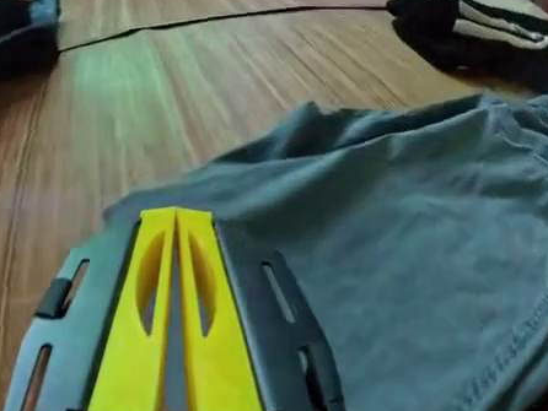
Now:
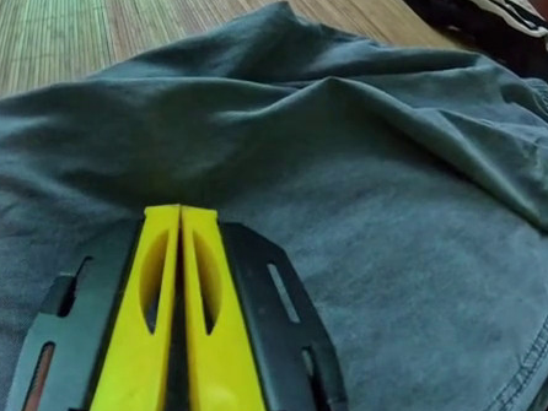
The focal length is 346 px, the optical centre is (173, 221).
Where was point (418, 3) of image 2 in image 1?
[428, 52]
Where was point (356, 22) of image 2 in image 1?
[374, 92]
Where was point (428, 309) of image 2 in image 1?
[427, 311]
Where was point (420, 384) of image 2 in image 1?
[423, 361]
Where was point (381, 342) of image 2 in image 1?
[391, 336]
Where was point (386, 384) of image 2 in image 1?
[396, 362]
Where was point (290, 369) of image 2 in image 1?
on the gripper
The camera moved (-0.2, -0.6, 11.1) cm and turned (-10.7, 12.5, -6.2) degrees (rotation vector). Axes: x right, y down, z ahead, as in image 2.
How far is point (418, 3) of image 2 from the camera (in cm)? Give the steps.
Same point in image 1: (428, 52)
Lens distortion: too large to triangulate
Estimated depth ≈ 40.8 cm
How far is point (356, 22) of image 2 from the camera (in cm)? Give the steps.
Same point in image 1: (374, 92)
Lens distortion: too large to triangulate
Estimated depth ≈ 34.4 cm
